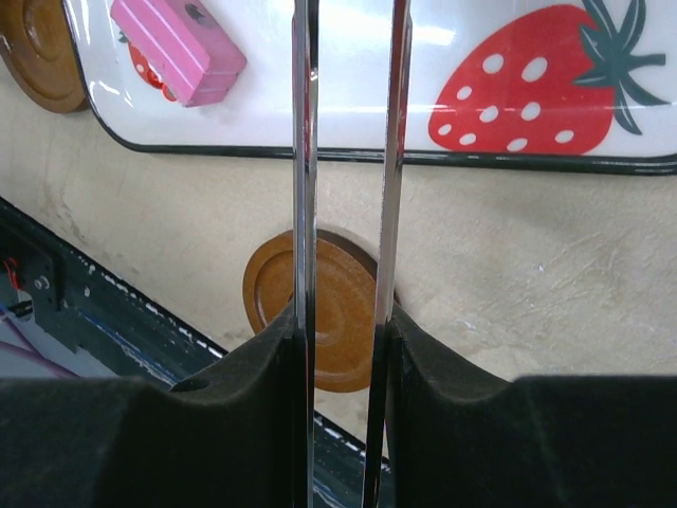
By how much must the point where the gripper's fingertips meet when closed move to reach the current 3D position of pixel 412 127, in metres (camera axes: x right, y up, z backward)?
(0.032, 0.077, -0.042)

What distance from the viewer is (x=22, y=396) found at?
0.034m

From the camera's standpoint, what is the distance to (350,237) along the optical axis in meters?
0.238

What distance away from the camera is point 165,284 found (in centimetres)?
33.4

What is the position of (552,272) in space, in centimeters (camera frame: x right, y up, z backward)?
(9.8, -0.6, -19.5)

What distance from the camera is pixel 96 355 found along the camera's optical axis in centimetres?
41.6

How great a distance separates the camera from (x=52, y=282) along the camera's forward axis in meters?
0.393

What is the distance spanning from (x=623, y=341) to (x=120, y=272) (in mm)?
366

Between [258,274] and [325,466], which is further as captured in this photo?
[325,466]

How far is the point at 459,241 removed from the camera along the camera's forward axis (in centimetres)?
21.0

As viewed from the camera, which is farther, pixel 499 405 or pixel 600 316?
pixel 600 316

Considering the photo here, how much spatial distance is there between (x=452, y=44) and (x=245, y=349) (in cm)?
15.4

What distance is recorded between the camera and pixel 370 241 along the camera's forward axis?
23.3cm

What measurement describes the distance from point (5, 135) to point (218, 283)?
24.7 cm

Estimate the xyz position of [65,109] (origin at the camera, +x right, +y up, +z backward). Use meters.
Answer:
(-0.201, 0.108, -0.294)

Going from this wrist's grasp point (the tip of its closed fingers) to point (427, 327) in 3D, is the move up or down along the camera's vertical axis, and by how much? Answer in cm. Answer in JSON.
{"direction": "down", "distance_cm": 2.3}

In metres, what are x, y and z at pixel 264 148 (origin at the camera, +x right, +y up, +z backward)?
(-0.043, 0.059, -0.220)

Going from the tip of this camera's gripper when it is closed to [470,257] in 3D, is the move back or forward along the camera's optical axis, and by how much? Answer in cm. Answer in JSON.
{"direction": "forward", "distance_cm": 6.1}

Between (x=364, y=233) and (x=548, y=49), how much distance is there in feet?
0.396

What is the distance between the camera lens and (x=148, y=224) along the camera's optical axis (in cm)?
31.6

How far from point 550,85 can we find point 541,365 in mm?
136

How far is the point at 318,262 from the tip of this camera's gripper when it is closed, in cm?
9.5

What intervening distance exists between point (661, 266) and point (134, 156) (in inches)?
12.56

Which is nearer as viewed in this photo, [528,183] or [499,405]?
[499,405]

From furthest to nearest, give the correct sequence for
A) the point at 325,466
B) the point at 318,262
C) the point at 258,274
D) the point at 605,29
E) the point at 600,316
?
1. the point at 325,466
2. the point at 258,274
3. the point at 318,262
4. the point at 600,316
5. the point at 605,29

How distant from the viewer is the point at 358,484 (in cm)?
31.0

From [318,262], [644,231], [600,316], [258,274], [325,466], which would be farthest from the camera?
[325,466]
